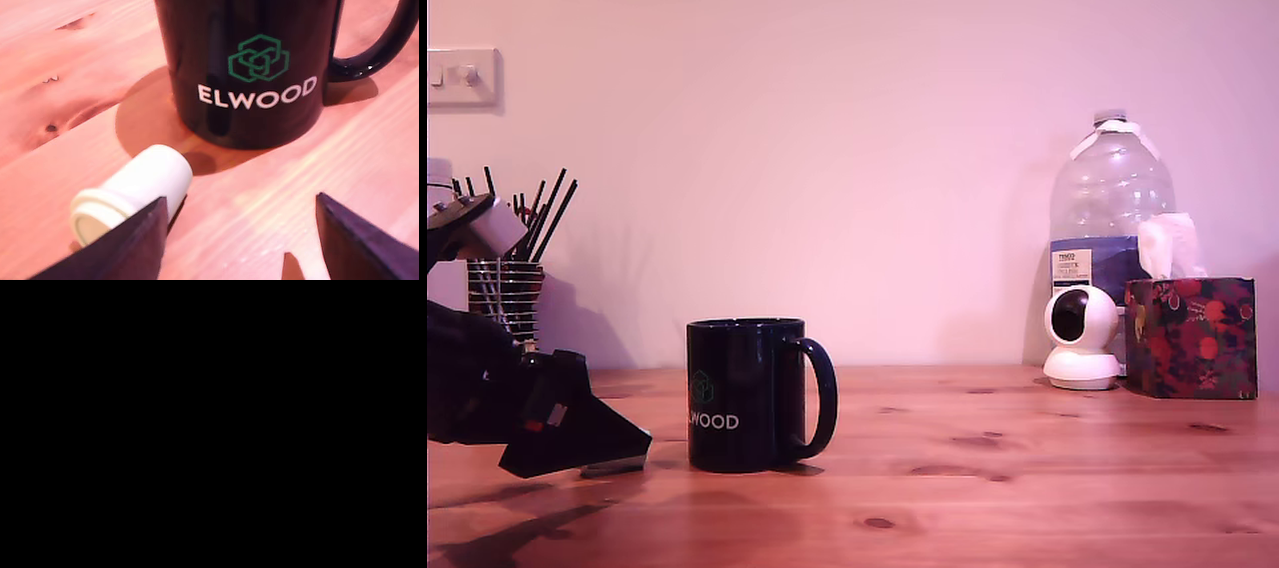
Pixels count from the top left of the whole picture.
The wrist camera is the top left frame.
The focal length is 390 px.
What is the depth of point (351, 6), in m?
0.27
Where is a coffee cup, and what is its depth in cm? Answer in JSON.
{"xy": [252, 22], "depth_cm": 13.8}
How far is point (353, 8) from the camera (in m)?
0.27
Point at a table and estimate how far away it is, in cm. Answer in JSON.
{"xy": [24, 41], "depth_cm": 26.2}
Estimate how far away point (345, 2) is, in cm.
27.6
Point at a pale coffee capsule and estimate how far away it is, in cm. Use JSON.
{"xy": [132, 193], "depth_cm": 12.4}
